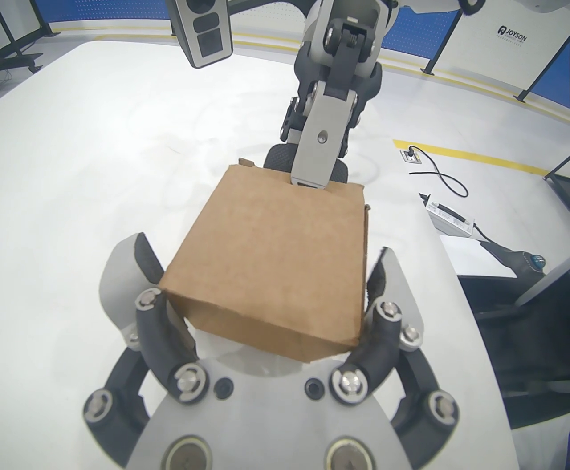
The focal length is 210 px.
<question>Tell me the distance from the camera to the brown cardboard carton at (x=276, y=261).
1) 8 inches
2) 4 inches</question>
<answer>2)</answer>
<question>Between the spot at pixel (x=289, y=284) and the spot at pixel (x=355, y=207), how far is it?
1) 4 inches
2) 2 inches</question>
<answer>2)</answer>
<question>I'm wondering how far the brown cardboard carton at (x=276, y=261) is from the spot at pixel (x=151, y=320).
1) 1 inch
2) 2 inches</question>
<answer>2)</answer>
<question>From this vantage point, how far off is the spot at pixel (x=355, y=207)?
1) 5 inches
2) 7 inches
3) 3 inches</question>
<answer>1)</answer>
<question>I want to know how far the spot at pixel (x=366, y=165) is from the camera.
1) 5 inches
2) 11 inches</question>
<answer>2)</answer>
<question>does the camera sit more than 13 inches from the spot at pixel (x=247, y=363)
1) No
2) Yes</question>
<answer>1)</answer>
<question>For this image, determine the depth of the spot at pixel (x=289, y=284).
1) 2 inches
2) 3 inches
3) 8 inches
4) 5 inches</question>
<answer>2)</answer>
